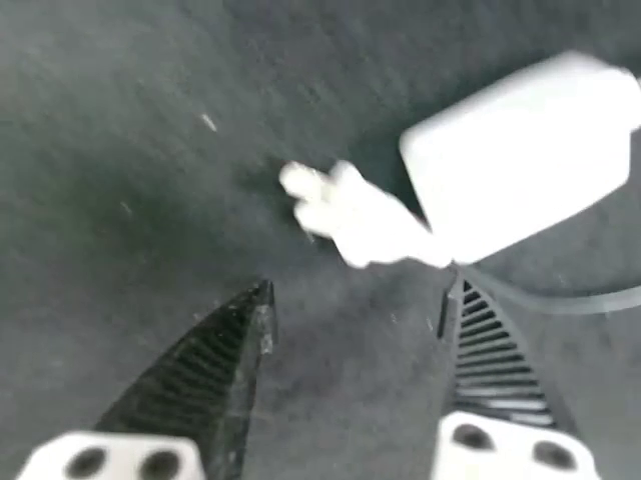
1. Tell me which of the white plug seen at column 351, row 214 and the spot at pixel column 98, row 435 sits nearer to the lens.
the spot at pixel column 98, row 435
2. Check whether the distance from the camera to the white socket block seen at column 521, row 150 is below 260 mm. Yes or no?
yes
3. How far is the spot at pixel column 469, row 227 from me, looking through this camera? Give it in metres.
0.121 m
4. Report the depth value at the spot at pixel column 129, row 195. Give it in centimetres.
11.2 cm
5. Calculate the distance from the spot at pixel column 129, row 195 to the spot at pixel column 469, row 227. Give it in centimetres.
8.7 cm
